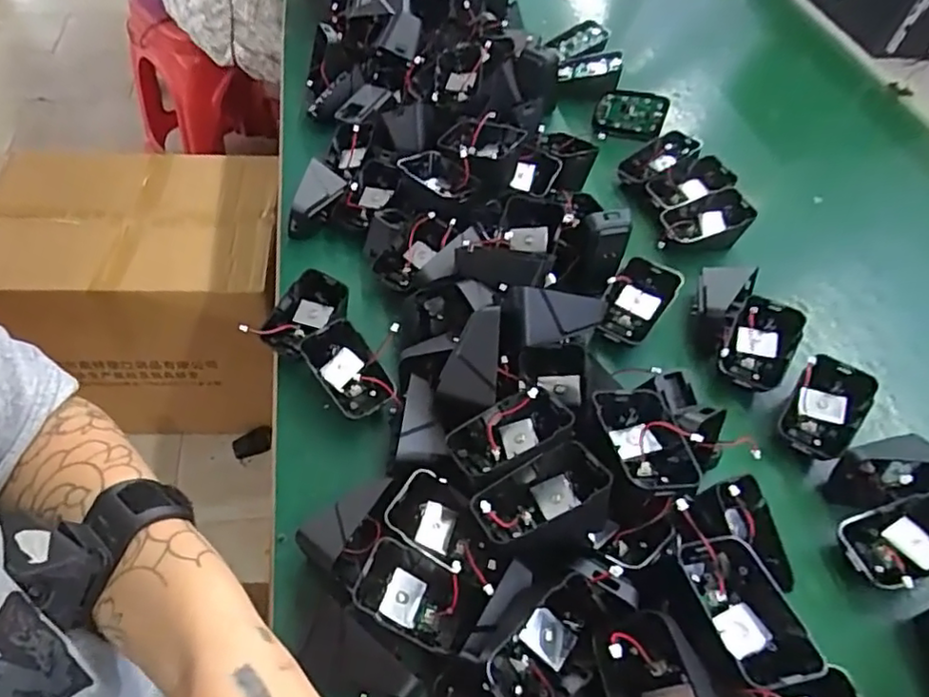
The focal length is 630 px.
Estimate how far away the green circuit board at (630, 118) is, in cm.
65.2
